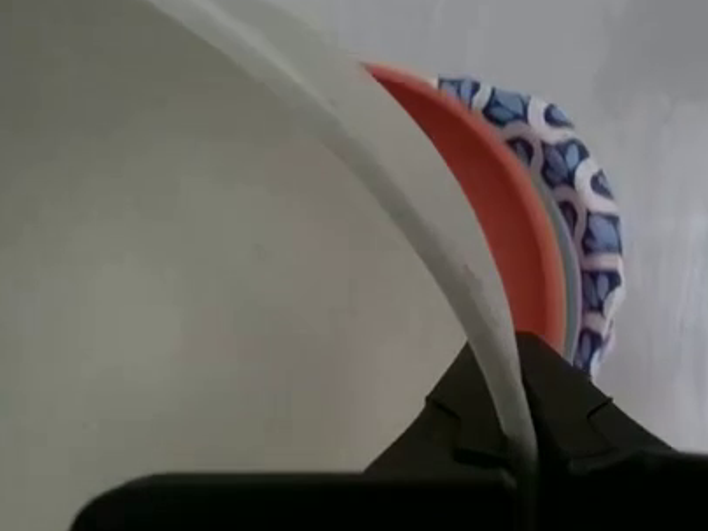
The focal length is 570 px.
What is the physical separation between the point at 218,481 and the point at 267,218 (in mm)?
92

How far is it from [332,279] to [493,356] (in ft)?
0.200

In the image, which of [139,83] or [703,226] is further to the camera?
[703,226]

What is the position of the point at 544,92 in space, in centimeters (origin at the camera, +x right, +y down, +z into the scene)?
(11.0, -10.0, 31.3)

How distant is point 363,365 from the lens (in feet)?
0.429

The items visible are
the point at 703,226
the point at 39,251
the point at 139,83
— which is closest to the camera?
the point at 139,83

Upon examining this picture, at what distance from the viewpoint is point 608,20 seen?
0.304 m

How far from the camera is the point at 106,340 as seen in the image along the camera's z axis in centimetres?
14.9

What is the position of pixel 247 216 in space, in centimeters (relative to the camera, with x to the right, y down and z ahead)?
(-2.2, -1.1, 12.7)

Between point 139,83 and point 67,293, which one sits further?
point 67,293

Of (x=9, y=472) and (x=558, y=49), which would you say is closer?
(x=9, y=472)

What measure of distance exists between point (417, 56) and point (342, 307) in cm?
26.2

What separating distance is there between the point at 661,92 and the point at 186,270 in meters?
0.273

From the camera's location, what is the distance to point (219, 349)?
0.146 m

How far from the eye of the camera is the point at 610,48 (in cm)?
30.2

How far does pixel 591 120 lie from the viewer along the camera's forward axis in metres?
0.303

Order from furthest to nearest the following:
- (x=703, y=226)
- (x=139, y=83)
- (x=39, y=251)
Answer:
(x=703, y=226)
(x=39, y=251)
(x=139, y=83)

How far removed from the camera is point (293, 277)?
13.1cm

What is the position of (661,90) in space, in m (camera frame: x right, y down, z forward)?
(0.169, -0.096, 0.289)

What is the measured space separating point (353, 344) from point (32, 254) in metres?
0.078

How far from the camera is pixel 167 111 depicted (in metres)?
0.116

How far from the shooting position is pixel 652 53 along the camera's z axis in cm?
29.3

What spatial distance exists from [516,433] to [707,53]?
1.004 ft
